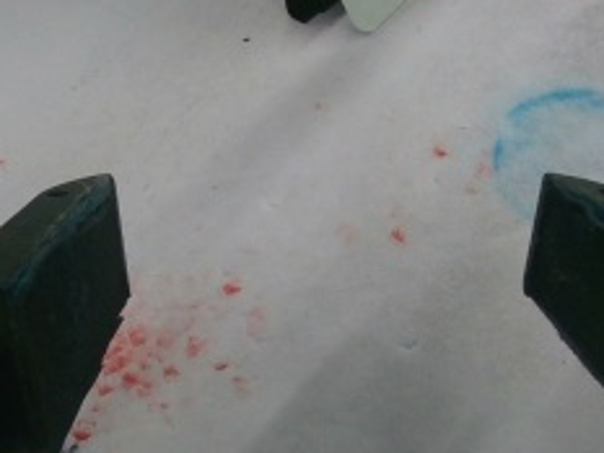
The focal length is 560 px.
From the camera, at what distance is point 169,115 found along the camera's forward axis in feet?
0.618

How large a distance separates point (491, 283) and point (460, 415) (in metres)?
0.033

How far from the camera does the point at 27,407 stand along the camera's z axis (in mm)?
73

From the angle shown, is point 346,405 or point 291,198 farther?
point 291,198

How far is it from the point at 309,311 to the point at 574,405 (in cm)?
6.3

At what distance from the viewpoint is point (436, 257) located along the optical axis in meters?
0.142

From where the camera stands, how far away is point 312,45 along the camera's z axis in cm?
19.3

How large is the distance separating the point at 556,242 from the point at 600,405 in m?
0.045

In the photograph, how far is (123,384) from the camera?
0.140 metres

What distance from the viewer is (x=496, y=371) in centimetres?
12.5

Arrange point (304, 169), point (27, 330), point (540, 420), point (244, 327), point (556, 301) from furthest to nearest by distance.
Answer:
1. point (304, 169)
2. point (244, 327)
3. point (540, 420)
4. point (556, 301)
5. point (27, 330)

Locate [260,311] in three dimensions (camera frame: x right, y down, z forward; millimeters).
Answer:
(-11, 22, 144)

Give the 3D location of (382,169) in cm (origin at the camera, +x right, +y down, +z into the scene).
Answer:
(2.3, -1.6, 16.0)

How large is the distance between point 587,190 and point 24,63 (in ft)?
0.683

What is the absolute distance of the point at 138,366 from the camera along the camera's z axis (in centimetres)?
14.2

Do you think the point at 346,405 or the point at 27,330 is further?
the point at 346,405

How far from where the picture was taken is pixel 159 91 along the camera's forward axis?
0.196 metres

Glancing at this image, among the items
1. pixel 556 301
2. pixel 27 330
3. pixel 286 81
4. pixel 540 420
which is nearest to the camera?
pixel 27 330

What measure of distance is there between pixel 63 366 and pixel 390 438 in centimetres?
7.3

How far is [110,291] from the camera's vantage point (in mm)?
99

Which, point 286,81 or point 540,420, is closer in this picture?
point 540,420

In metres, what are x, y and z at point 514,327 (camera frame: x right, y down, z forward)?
(0.049, 0.023, 0.129)

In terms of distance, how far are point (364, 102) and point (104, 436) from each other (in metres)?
0.119
